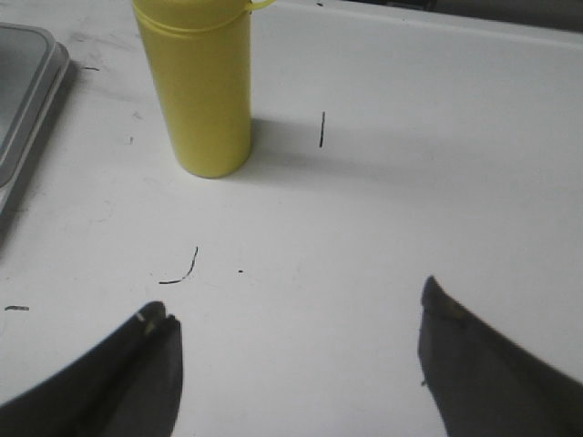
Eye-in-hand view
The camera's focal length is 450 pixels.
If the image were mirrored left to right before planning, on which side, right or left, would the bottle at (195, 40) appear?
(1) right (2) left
(1) right
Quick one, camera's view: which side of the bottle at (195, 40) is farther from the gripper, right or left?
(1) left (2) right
(1) left
